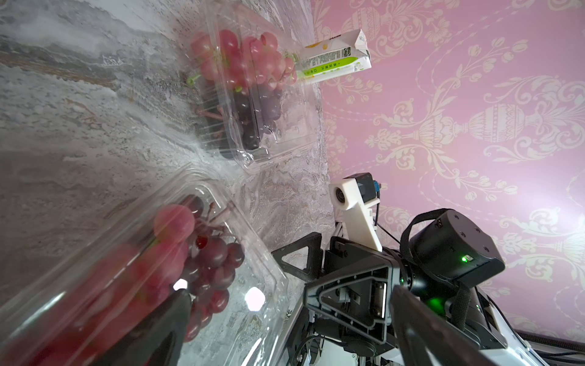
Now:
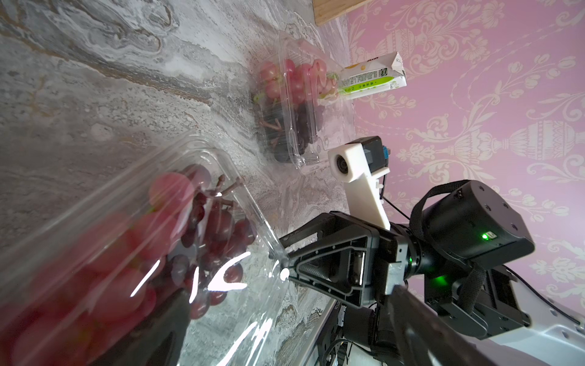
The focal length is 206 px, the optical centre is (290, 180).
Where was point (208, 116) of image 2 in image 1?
[114, 104]
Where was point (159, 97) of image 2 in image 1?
[12, 76]
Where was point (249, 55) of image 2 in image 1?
[178, 24]
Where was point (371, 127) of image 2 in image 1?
[339, 113]
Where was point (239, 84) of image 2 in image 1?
[164, 62]
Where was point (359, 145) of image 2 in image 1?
moved
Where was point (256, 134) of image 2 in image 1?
[194, 126]
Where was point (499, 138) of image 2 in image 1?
[459, 122]
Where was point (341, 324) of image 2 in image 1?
[312, 320]
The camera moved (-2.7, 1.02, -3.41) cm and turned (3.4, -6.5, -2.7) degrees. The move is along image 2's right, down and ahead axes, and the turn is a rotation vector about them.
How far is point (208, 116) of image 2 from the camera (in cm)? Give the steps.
Same point in image 1: (114, 104)
Lens distortion: small
Without the rotation = (114, 104) rotated by (-3.4, 6.5, 2.7) degrees = (157, 116)
Shift in x = 157 - 208 = -51 px
Pixels from centre = 157 - 290 = -133 px
Depth = (focal length * move right - pixels from centre * move ahead) / shift = (206 * (-2.7) - (-133) * (-3.41)) / (-51) = (-556.2 - 453.53) / (-51) = -1009.73 / (-51) = 19.8 cm
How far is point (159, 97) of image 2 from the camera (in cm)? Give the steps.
Same point in image 1: (12, 76)
Lens distortion: small, but non-square pixels can throw off triangulation
Estimated depth: about 15.7 cm
